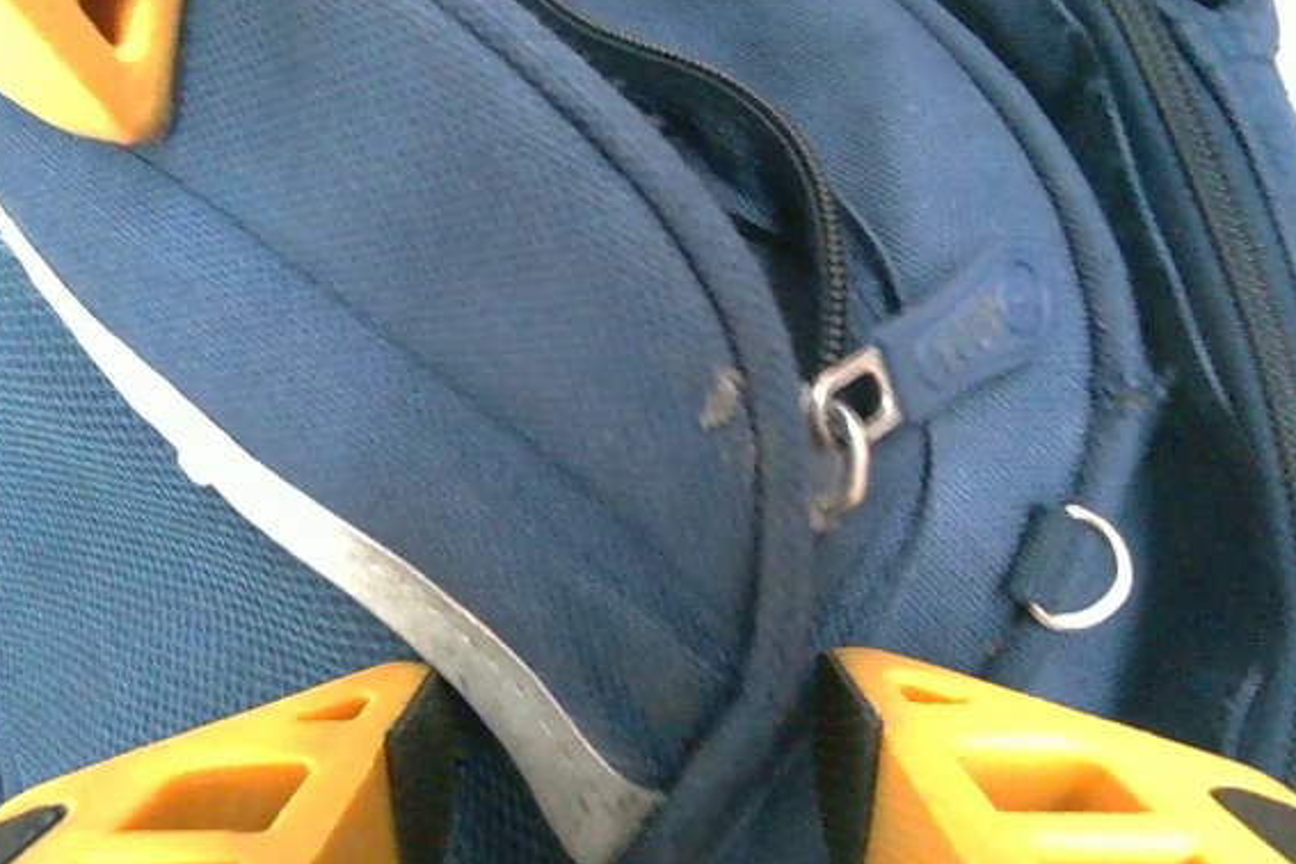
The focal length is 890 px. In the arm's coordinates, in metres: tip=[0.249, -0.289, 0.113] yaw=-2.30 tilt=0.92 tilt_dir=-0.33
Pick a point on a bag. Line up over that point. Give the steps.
Bag: pixel (705, 257)
Going straight down, the gripper lands at: (624, 691)
Gap right in the image ~ 0.020 m
Gap up in the image ~ 0.036 m
Image right, in the arm's axes = (cos(yaw), sin(yaw)) = (cos(-2.30), sin(-2.30)) = (-0.666, -0.746)
Image up, in the arm's axes = (-sin(yaw), cos(yaw)) = (0.746, -0.666)
Move = gap right * image right + gap up * image up = 0.020 * (-0.666, -0.746) + 0.036 * (0.746, -0.666) = (0.014, -0.039) m
New position = tip + move = (0.249, -0.289) + (0.014, -0.039) = (0.263, -0.328) m
Distance to move = sqrt(0.014**2 + (-0.039)**2) = 0.041 m
Lined up already (within 0.02 m)? 0.041 >= 0.02, so no
